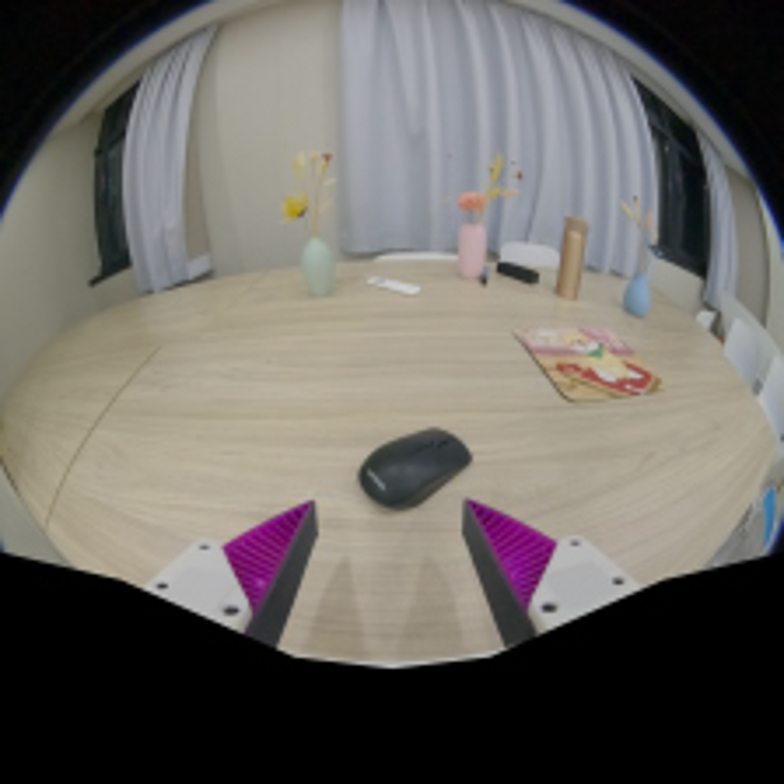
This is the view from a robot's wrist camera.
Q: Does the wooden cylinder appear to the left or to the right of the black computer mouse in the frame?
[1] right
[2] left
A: 1
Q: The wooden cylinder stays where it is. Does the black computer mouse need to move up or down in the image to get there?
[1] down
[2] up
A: 2
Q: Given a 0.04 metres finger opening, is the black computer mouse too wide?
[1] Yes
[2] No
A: 1
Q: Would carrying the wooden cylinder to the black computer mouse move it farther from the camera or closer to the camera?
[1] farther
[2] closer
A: 2
